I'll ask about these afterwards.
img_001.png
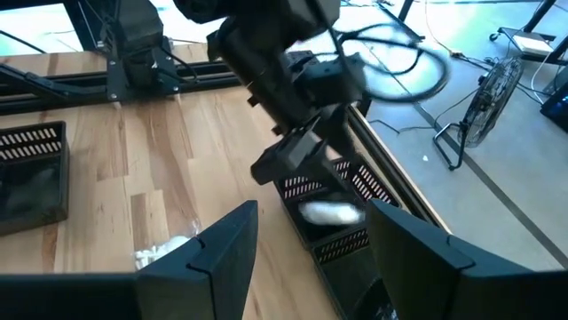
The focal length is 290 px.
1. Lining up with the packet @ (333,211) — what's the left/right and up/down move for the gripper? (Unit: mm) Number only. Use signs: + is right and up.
(47, -144)
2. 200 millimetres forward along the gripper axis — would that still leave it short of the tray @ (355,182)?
yes
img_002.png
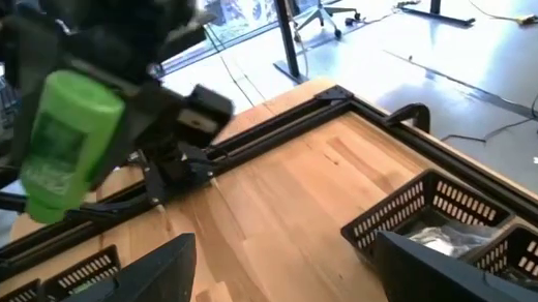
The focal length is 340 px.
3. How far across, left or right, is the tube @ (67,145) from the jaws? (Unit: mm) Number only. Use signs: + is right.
-115
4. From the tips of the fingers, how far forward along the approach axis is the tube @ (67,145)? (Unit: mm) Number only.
81
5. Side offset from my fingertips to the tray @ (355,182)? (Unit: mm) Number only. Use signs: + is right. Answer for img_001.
97
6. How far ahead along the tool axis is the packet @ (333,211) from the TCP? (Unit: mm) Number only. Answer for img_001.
241
